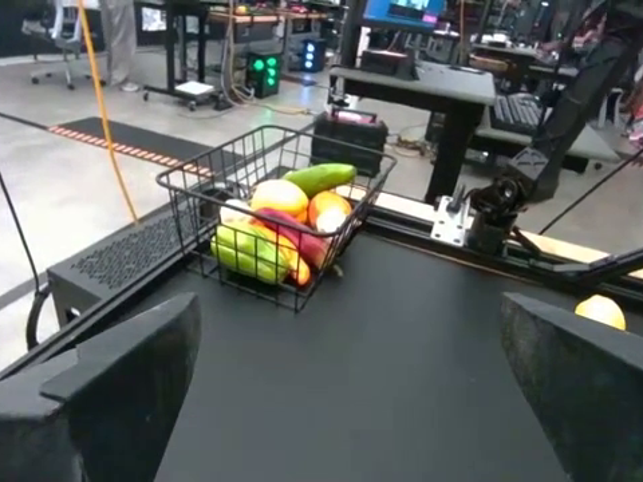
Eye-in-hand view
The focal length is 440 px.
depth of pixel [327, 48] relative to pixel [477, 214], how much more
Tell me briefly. Pixel [327, 48] sits 483.6 centimeters further back.
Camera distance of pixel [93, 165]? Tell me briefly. I'd estimate 280.4 centimeters.
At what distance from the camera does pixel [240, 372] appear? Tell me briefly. About 41.4 centimeters from the camera.
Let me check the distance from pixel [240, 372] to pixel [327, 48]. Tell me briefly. About 568.0 centimeters.
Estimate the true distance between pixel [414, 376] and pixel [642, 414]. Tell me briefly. Just about 39.5 centimeters.
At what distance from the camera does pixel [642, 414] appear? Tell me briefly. 6.7 centimeters, roughly.
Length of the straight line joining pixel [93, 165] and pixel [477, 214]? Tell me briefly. Around 280.0 centimeters, point to point.
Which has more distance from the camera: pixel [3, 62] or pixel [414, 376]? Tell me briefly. It would be pixel [3, 62].
